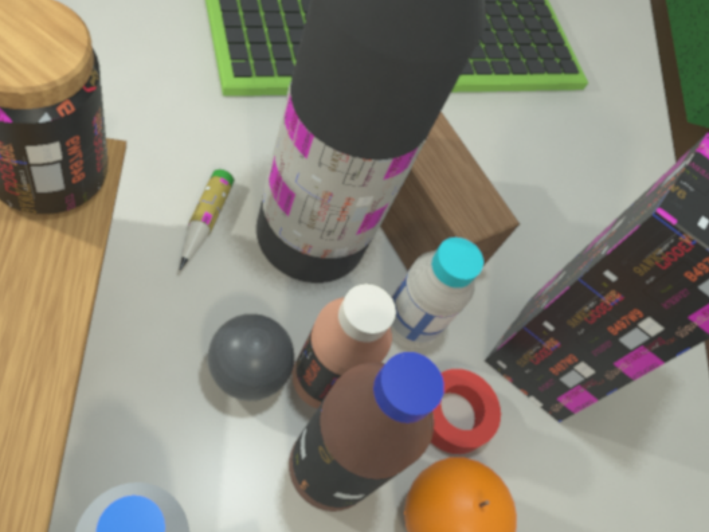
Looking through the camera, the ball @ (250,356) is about 43 cm away.
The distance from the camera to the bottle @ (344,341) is 40 cm.
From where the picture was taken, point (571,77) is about 69 cm away.
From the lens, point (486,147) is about 64 cm away.
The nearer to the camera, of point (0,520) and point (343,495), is point (0,520).
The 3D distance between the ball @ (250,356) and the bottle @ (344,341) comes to 6 cm.
